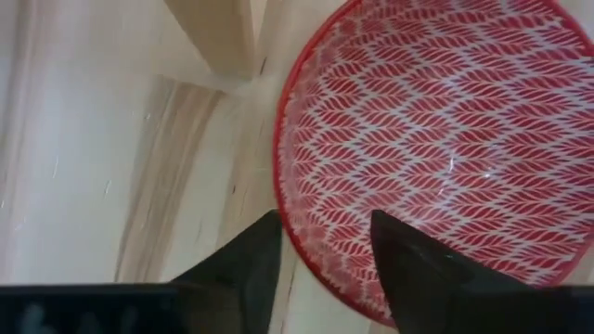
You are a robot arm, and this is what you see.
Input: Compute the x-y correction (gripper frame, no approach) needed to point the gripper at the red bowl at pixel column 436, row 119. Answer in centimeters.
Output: 5.0 right and 3.2 up
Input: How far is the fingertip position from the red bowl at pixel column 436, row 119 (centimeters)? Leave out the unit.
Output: 6.8
